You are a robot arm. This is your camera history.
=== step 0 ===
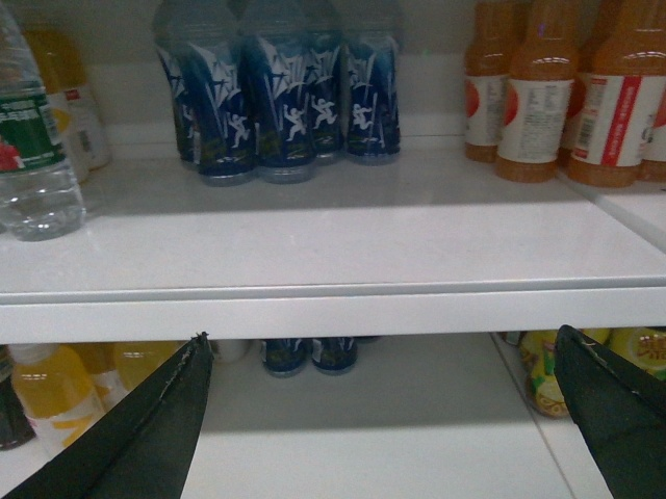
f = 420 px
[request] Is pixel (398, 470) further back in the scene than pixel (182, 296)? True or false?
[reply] true
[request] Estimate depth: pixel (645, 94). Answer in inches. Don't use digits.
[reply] fifteen inches
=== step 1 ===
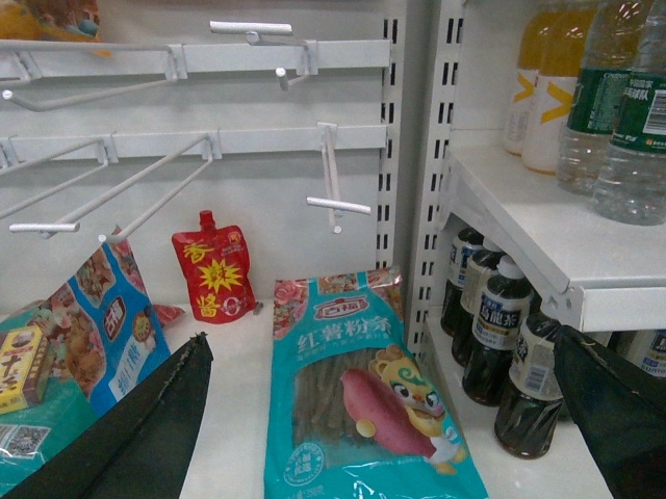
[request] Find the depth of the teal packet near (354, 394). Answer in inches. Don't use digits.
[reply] seventeen inches
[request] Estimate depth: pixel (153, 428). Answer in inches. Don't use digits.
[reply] three inches
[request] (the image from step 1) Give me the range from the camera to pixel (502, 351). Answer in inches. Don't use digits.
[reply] twenty inches
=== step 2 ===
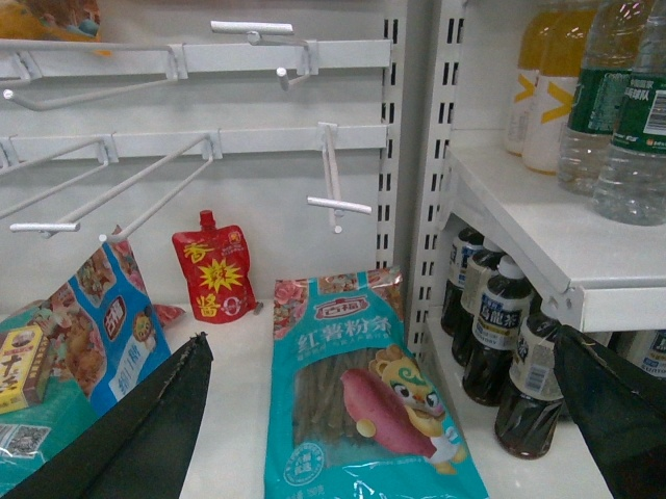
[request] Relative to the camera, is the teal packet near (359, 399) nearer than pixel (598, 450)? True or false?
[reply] false
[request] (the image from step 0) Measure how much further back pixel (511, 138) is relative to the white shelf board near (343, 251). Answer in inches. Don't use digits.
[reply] four inches
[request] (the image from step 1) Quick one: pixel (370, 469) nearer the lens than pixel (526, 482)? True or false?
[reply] true
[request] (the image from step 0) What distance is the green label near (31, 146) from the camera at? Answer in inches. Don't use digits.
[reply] thirteen inches
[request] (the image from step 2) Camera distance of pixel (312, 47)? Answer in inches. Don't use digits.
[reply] nineteen inches
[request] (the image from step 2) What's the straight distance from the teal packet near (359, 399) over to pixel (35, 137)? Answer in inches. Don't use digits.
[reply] twenty inches
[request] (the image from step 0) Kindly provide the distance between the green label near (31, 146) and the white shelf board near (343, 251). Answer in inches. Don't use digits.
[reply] ten inches
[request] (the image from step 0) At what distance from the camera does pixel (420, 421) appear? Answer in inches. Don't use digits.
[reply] twenty-one inches
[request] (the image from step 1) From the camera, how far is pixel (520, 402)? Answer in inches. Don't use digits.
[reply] eighteen inches
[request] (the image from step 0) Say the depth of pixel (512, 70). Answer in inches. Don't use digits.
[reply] seventeen inches
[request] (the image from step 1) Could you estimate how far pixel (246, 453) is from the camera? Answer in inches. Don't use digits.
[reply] seventeen inches
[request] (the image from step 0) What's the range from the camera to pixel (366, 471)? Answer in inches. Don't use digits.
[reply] nineteen inches
